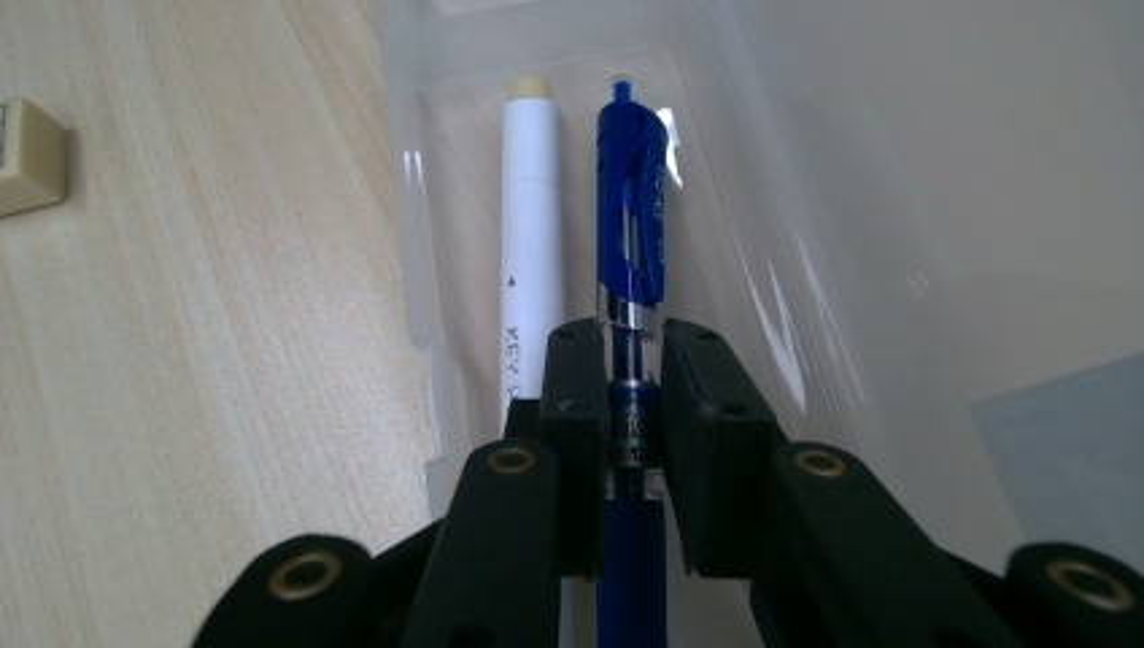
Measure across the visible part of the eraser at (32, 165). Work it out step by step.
Actual span ≈ 2.4 cm
Opposite edges: (32, 103), (32, 206)
Span in pixels = 206 - 103 = 103 px
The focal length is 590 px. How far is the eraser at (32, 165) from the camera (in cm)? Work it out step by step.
Distance from the camera = focal length · actual span / span in pixels = 590 · 2.4 / 103 = 13.7 cm
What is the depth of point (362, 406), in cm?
12.3
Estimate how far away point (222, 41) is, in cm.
15.5
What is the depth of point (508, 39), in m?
0.15
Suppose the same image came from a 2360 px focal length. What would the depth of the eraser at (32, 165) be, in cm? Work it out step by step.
Distance from the camera = focal length · actual span / span in pixels = 2360 · 2.4 / 103 = 55.0 cm
